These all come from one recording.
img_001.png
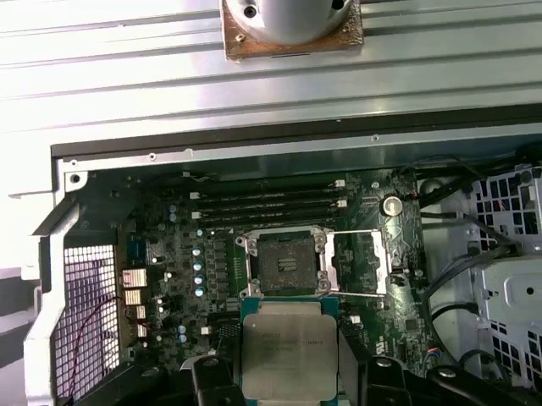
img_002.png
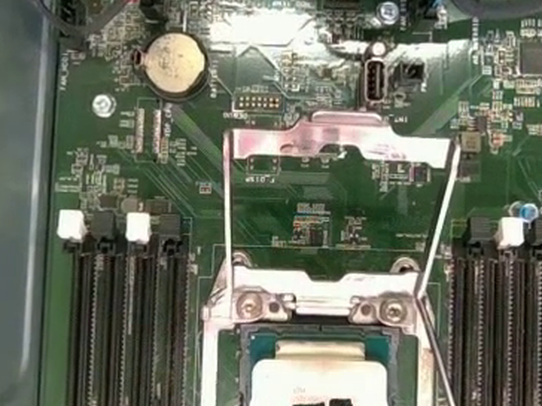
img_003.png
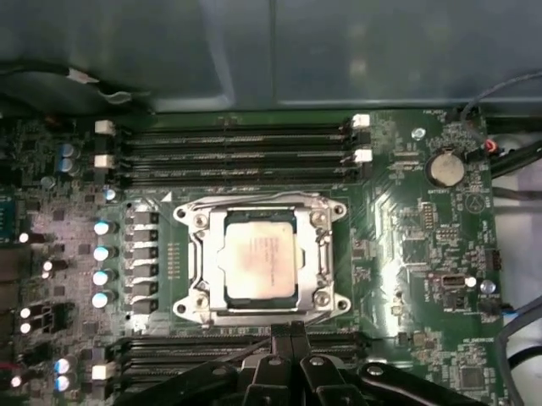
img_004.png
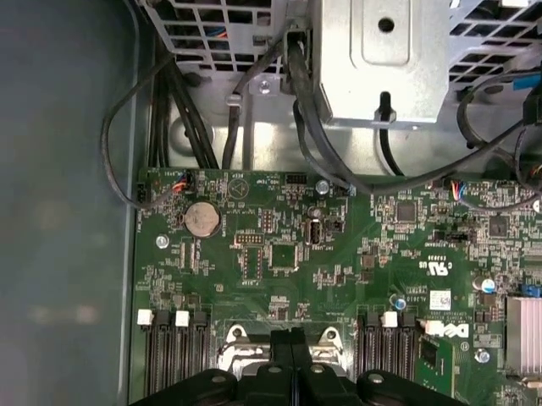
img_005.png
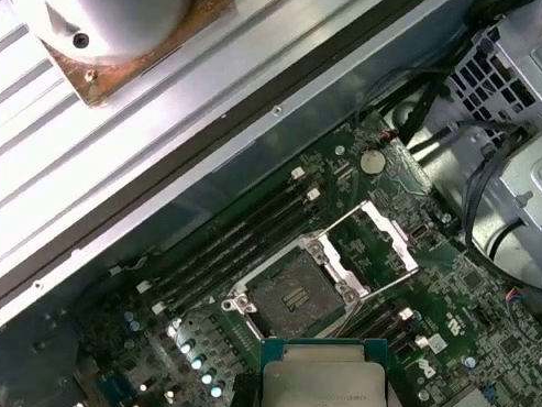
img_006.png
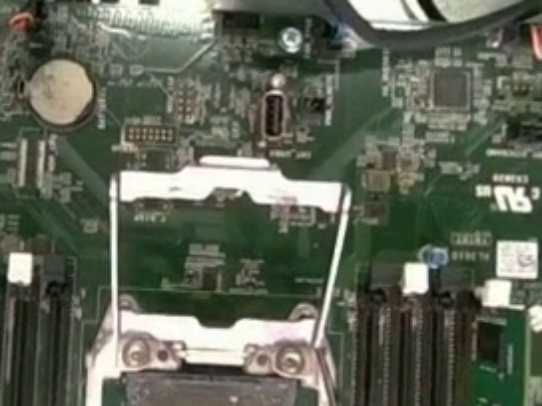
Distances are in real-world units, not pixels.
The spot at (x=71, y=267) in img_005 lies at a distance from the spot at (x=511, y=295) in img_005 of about 11.6 inches.
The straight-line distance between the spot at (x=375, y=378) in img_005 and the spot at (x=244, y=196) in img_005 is 8.8 inches.
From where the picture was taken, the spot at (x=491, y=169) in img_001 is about 13.2 inches away.
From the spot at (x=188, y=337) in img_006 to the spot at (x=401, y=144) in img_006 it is 3.5 inches.
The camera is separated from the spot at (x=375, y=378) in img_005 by 5.7 inches.
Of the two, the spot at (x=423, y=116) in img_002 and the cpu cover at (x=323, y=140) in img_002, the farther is the spot at (x=423, y=116) in img_002.
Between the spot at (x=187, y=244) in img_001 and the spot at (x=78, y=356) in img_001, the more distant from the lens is the spot at (x=187, y=244) in img_001.
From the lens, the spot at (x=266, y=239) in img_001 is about 13.7 inches away.
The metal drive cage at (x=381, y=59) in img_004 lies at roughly 4.8 inches from the camera.
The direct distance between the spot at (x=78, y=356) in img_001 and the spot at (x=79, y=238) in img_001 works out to 3.5 inches.
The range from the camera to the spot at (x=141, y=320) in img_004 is 7.1 inches.
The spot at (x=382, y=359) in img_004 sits 7.7 inches from the camera.
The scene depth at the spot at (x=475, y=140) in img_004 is 7.6 inches.
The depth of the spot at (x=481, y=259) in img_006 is 10.0 inches.
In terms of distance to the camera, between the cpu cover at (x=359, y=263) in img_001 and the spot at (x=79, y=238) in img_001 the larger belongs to the cpu cover at (x=359, y=263) in img_001.
